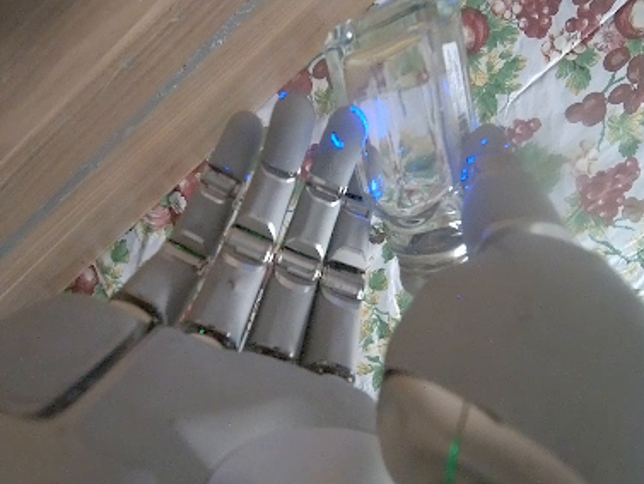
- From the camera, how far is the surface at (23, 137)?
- It's 23.9 centimetres away.
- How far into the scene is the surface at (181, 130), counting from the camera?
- 41.8 centimetres, roughly.
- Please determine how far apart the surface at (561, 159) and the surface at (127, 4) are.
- Roughly 57.7 centimetres in a straight line.
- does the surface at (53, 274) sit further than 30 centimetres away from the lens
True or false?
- true
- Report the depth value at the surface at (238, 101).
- 47.8 centimetres or so.
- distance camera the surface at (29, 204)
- About 31.2 centimetres from the camera.
